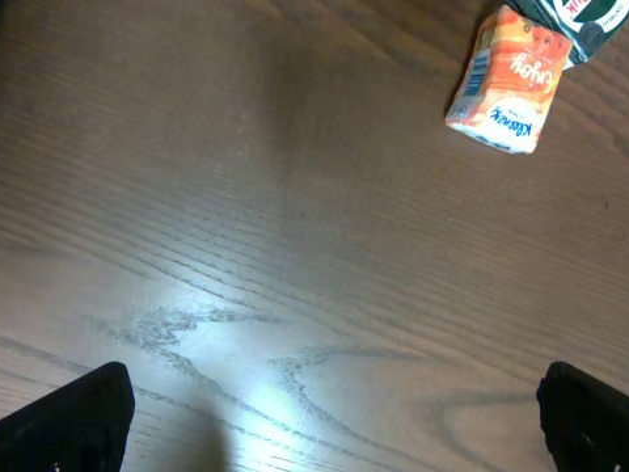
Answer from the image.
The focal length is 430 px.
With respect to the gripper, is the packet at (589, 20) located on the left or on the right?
For the packet at (589, 20), it's right.
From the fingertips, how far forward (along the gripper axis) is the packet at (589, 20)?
About 8 inches along the axis.
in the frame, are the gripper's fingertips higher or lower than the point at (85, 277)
The gripper's fingertips are lower in the frame.
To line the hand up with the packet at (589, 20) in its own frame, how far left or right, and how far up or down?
Shift 6 inches right and 3 inches up.
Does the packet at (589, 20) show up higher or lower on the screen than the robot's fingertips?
In the picture, the packet at (589, 20) appears higher than the robot's fingertips.
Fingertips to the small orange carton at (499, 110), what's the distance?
Looks like 8 inches.
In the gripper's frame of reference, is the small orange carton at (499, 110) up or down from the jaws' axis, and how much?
The gripper should go 1 inch up.
